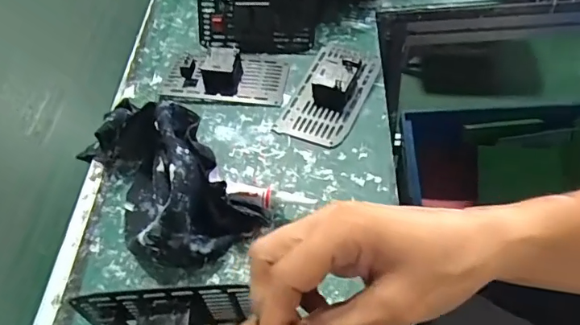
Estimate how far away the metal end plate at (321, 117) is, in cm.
48.4
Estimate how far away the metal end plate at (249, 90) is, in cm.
51.4
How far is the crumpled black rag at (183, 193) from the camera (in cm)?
41.2
